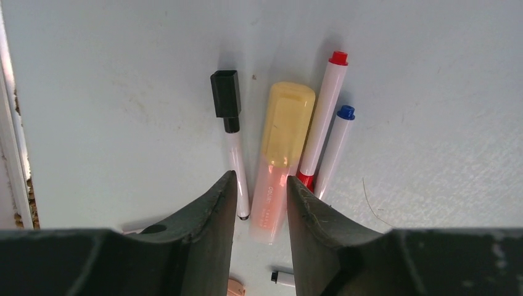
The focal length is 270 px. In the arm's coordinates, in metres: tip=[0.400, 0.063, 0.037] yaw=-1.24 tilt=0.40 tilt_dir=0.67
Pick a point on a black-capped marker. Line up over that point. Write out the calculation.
Black-capped marker: at (233, 148)
Where the gripper would land: (263, 168)
Offset right in the image ≈ -0.019 m
Offset up in the image ≈ 0.010 m
Image right, in the arm's axes = (cos(yaw), sin(yaw)) = (cos(-1.24), sin(-1.24)) = (0.325, -0.946)
Image up, in the arm's axes = (-sin(yaw), cos(yaw)) = (0.946, 0.325)
Move = offset right × image right + offset up × image up = -0.019 × (0.325, -0.946) + 0.010 × (0.946, 0.325) = (0.003, 0.021) m
New position = tip + move = (0.400, 0.063) + (0.003, 0.021) = (0.403, 0.084) m
Distance to move = √(0.003² + 0.021²) = 0.021 m
Lined up before moving (within 0.02 m)? 0.021 ≥ 0.02, so no
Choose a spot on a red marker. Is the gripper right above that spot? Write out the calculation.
Red marker: at (324, 113)
Where the gripper would land: (263, 168)
Offset right in the image ≈ 0.032 m
Offset up in the image ≈ 0.035 m
Image right, in the arm's axes = (cos(yaw), sin(yaw)) = (cos(-1.24), sin(-1.24)) = (0.325, -0.946)
Image up, in the arm's axes = (-sin(yaw), cos(yaw)) = (0.946, 0.325)
Move = offset right × image right + offset up × image up = 0.032 × (0.325, -0.946) + 0.035 × (0.946, 0.325) = (0.044, -0.019) m
New position = tip + move = (0.400, 0.063) + (0.044, -0.019) = (0.444, 0.044) m
Distance to move = √(0.044² + (-0.019)²) = 0.048 m
Lined up (within 0.02 m)? 0.048 ≥ 0.02, so no
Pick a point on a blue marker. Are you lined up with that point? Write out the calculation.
Blue marker: at (336, 148)
Where the gripper would land: (263, 168)
Offset right in the image ≈ 0.042 m
Offset up in the image ≈ 0.015 m
Image right, in the arm's axes = (cos(yaw), sin(yaw)) = (cos(-1.24), sin(-1.24)) = (0.325, -0.946)
Image up, in the arm's axes = (-sin(yaw), cos(yaw)) = (0.946, 0.325)
Move = offset right × image right + offset up × image up = 0.042 × (0.325, -0.946) + 0.015 × (0.946, 0.325) = (0.028, -0.035) m
New position = tip + move = (0.400, 0.063) + (0.028, -0.035) = (0.428, 0.028) m
Distance to move = √(0.028² + (-0.035)²) = 0.045 m
Lined up (within 0.02 m)? 0.045 ≥ 0.02, so no
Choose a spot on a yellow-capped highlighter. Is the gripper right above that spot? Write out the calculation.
Yellow-capped highlighter: at (285, 132)
Where the gripper would land: (263, 168)
Offset right in the image ≈ 0.013 m
Offset up in the image ≈ 0.025 m
Image right, in the arm's axes = (cos(yaw), sin(yaw)) = (cos(-1.24), sin(-1.24)) = (0.325, -0.946)
Image up, in the arm's axes = (-sin(yaw), cos(yaw)) = (0.946, 0.325)
Move = offset right × image right + offset up × image up = 0.013 × (0.325, -0.946) + 0.025 × (0.946, 0.325) = (0.028, -0.004) m
New position = tip + move = (0.400, 0.063) + (0.028, -0.004) = (0.428, 0.059) m
Distance to move = √(0.028² + (-0.004)²) = 0.028 m
Lined up (within 0.02 m)? 0.028 ≥ 0.02, so no
